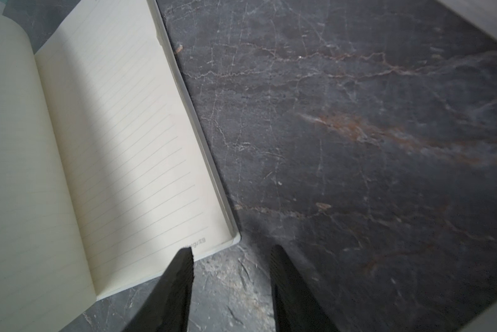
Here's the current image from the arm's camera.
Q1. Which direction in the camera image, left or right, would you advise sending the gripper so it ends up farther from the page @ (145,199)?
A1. right

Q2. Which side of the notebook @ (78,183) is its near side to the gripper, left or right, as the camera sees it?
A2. right

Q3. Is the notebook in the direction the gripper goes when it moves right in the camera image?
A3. no

